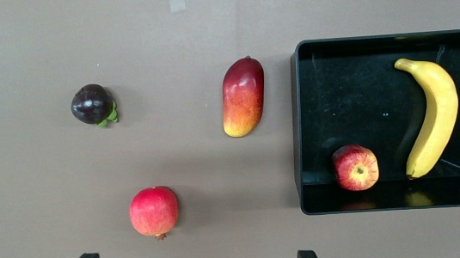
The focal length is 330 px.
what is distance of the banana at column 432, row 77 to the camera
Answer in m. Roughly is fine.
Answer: Around 0.50 m.
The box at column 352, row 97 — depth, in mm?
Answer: Around 536 mm.
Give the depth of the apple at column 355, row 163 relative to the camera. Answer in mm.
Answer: Around 497 mm.
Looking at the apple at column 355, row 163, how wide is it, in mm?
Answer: Around 62 mm.
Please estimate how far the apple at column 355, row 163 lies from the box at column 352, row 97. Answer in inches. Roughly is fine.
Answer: Around 4 in.
